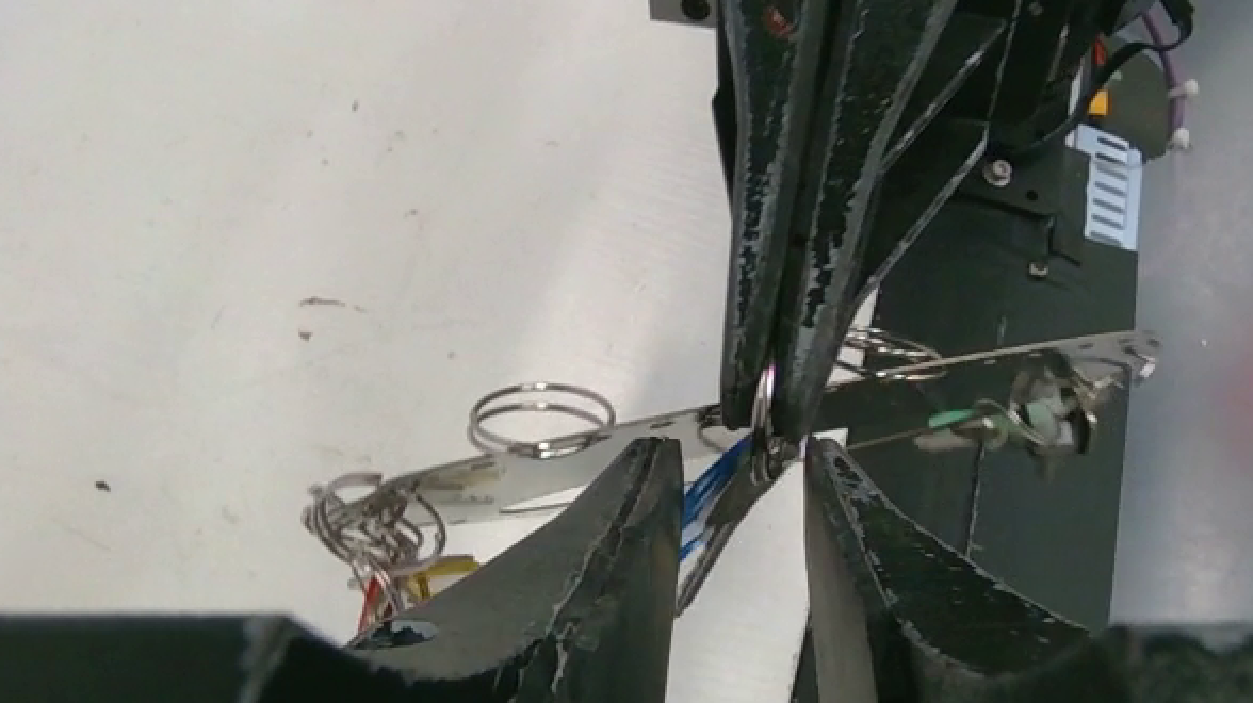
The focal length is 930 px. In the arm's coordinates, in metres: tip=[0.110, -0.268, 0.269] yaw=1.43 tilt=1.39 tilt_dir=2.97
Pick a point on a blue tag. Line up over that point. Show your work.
Blue tag: at (712, 503)
Going straight down, the gripper lands at: (740, 459)
Error right in the image ≈ -0.004 m
Error up in the image ≈ -0.008 m
Image right, in the arm's axes = (cos(yaw), sin(yaw)) = (cos(1.43), sin(1.43)) = (0.140, 0.990)
Image up, in the arm's axes = (-sin(yaw), cos(yaw)) = (-0.990, 0.140)
Move = error right × image right + error up × image up = -0.004 × (0.140, 0.990) + (-0.008) × (-0.990, 0.140) = (0.007, -0.005) m
Goal = tip + move = (0.110, -0.268) + (0.007, -0.005) = (0.117, -0.273) m
Length of the move = √(0.007² + (-0.005)²) = 0.009 m
Lined up before the move (within 0.02 m)? 0.009 < 0.02, so yes
